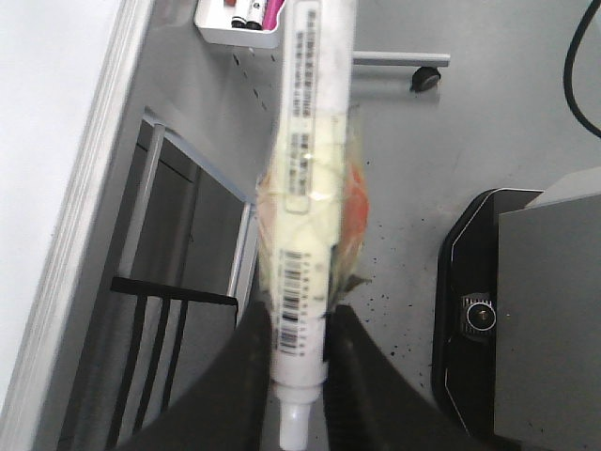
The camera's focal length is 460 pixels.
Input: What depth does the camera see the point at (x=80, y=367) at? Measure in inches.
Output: 13.2 in
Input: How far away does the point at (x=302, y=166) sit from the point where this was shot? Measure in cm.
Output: 9.4 cm
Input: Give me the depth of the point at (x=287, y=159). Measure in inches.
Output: 3.7 in
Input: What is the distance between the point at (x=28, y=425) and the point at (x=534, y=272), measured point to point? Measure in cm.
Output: 66.6 cm
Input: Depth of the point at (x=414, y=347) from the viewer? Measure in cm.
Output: 98.3 cm
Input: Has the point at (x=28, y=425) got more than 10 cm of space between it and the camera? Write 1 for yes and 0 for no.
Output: 1
